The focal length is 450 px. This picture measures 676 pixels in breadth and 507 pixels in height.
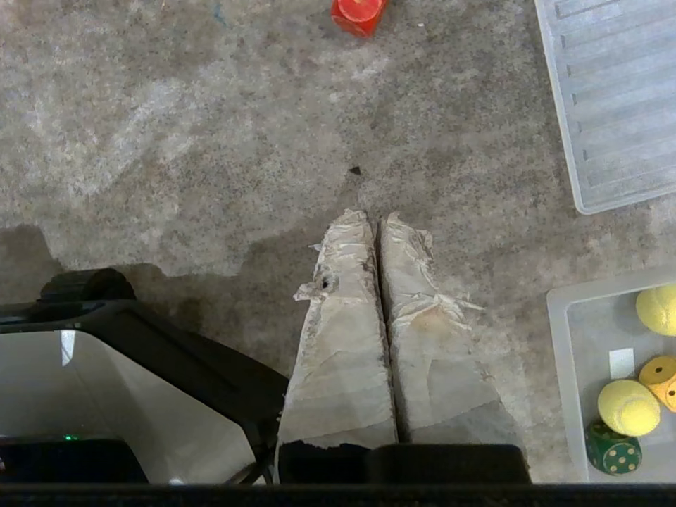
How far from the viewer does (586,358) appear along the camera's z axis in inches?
22.96

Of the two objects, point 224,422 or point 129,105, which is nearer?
point 224,422

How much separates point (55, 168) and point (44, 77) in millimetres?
111

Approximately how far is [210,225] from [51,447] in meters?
0.295

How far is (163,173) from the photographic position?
0.566 m

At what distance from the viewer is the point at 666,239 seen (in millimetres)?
549

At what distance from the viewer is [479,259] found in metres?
0.566

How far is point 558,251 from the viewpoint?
55.9 centimetres

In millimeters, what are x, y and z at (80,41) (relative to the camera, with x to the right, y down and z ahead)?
(-312, -257, 540)

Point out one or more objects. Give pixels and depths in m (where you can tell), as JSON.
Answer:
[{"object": "dark green die", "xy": [612, 447], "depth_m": 0.553}, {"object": "clear box", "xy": [560, 339]}, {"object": "red die", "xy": [358, 14]}, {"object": "yellow die", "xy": [673, 383], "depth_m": 0.531}, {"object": "flat ribbed clear lid", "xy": [639, 98]}]

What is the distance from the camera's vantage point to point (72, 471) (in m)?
0.373

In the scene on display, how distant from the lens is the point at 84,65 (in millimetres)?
546

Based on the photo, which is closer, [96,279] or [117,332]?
[117,332]

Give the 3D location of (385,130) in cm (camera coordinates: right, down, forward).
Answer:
(5.6, -14.7, 54.1)

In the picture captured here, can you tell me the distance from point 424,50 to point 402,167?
5.34 inches

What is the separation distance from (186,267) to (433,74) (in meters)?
0.388

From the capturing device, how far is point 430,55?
0.523 meters

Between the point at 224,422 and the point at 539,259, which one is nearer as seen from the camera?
the point at 224,422
